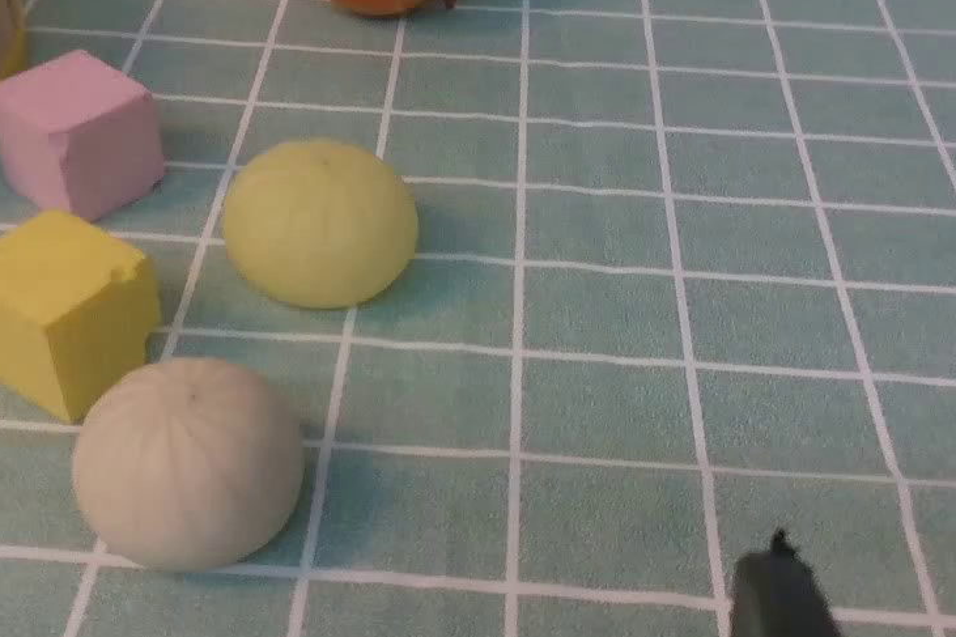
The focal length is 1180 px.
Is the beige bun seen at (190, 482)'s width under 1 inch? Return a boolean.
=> false
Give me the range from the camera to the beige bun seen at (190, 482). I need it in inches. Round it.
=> 10 inches
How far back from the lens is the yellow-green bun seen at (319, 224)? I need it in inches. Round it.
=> 13 inches
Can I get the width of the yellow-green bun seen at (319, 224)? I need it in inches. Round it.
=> 2 inches
